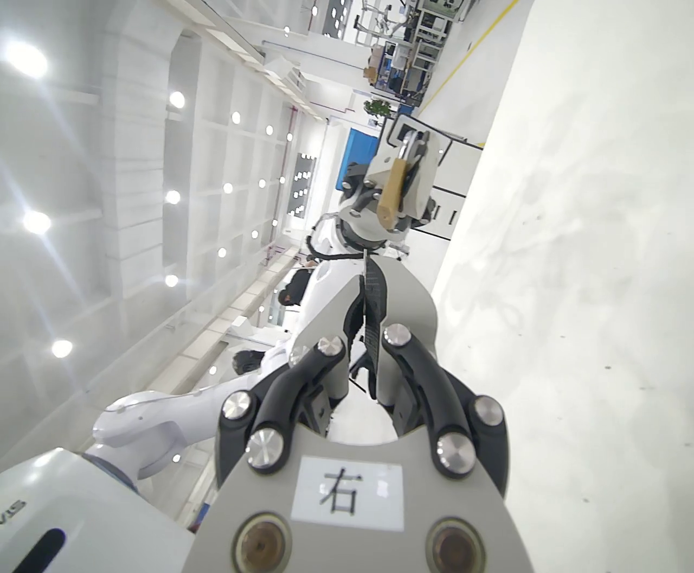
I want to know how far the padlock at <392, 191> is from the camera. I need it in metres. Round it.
Around 0.17 m.
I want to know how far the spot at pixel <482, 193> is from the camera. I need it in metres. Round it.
Around 0.42 m.
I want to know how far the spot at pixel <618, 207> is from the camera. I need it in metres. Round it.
Around 0.18 m.
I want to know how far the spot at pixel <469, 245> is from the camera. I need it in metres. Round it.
Around 0.42 m.
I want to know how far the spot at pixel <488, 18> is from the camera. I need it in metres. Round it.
Around 3.05 m.
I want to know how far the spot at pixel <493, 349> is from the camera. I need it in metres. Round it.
Around 0.30 m.
